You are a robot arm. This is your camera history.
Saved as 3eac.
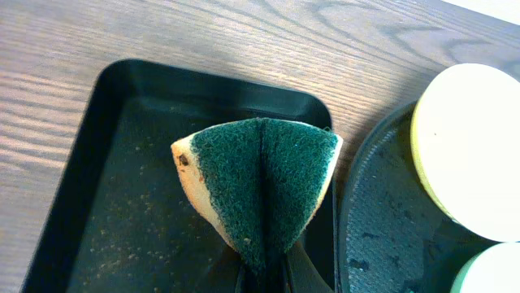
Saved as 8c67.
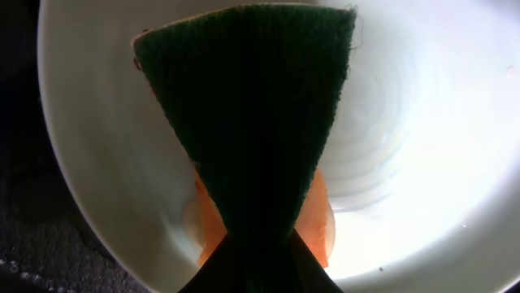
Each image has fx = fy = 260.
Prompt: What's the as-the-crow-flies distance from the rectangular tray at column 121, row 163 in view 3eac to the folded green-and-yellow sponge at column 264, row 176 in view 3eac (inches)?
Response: Approx. 6.7 inches

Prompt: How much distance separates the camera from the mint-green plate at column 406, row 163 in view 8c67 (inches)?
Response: Approx. 4.3 inches

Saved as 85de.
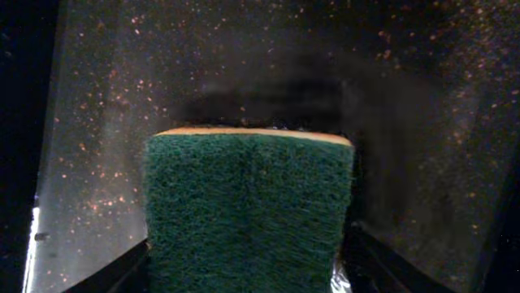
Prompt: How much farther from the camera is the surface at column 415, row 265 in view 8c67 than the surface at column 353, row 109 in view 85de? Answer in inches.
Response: 1.1 inches

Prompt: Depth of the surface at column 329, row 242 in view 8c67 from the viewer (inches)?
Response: Approx. 4.5 inches

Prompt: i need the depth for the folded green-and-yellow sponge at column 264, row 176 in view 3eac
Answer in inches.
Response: Approx. 3.4 inches

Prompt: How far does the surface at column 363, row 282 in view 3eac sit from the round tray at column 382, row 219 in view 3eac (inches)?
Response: Approx. 2.3 inches

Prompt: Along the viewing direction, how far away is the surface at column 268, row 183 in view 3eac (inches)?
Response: Approx. 3.3 inches

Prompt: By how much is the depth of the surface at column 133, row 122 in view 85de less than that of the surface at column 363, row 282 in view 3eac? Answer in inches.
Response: 4.9 inches

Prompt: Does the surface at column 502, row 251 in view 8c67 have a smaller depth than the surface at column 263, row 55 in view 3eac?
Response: Yes

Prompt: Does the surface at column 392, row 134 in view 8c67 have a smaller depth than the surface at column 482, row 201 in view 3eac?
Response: Yes

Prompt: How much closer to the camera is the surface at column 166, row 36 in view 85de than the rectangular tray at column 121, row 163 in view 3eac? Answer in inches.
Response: 4.6 inches

